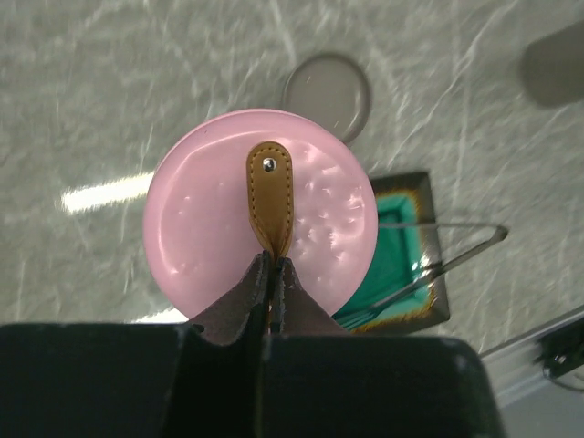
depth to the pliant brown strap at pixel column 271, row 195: 0.146 meters
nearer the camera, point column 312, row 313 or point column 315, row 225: Point column 312, row 313
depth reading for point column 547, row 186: 0.551 meters
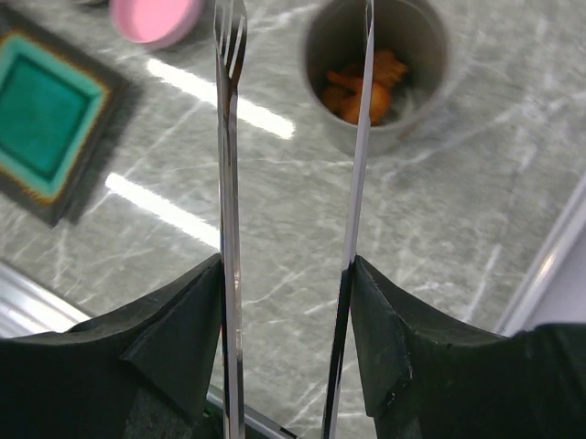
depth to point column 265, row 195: 0.423 meters
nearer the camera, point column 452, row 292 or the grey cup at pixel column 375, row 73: The grey cup at pixel column 375, row 73
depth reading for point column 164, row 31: 0.425 meters
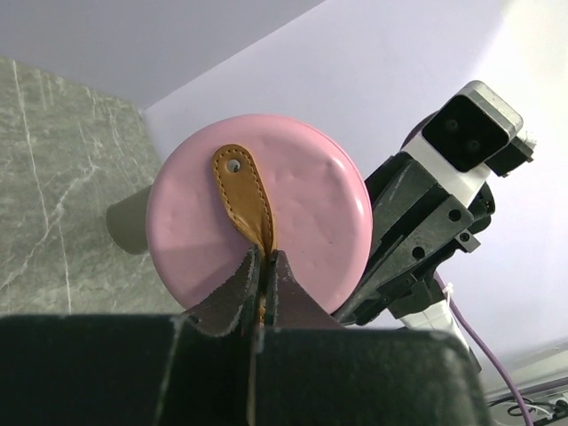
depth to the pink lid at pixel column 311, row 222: 0.155 meters
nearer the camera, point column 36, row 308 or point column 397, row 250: Point column 397, row 250
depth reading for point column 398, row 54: 0.805 meters
